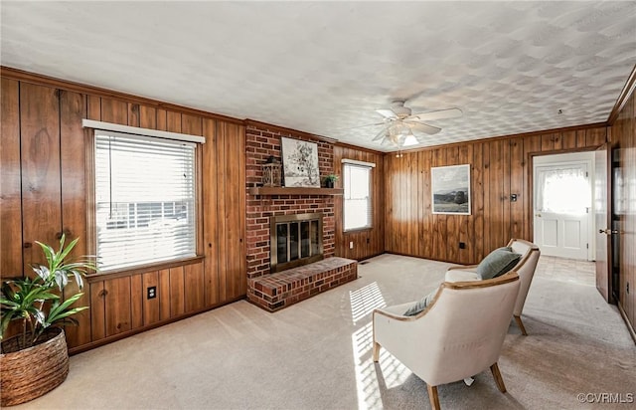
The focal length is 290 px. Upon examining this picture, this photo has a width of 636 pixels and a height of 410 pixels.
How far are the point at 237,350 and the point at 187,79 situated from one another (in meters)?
2.35

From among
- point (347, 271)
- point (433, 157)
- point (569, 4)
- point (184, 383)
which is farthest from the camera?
point (433, 157)

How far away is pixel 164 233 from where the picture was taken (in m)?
3.04

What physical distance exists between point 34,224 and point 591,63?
4.52m

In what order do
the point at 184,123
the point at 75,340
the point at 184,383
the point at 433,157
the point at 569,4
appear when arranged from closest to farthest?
1. the point at 569,4
2. the point at 184,383
3. the point at 75,340
4. the point at 184,123
5. the point at 433,157

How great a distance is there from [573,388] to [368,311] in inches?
69.8

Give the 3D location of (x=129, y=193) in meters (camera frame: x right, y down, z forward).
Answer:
(-1.82, -0.11, 2.78)

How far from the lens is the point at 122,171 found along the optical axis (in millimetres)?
2734

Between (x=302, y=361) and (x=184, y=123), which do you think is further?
(x=184, y=123)

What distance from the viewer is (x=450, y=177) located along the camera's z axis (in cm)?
547

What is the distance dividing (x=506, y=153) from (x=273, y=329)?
4.68m

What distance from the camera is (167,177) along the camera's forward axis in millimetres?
3043

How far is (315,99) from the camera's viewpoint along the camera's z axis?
9.55ft

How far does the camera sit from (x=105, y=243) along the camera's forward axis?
8.70ft

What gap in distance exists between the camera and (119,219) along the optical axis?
8.95 feet

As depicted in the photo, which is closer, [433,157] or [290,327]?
[290,327]

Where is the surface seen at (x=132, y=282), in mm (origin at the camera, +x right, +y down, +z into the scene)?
(-1807, 751, 2797)

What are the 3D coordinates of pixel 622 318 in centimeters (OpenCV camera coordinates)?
(313, 117, 295)

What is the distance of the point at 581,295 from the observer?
3.64 metres

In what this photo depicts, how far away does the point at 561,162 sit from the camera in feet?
16.5

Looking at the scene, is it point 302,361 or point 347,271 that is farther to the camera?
point 347,271

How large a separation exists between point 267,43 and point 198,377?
2.41 m

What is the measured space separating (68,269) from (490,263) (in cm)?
350
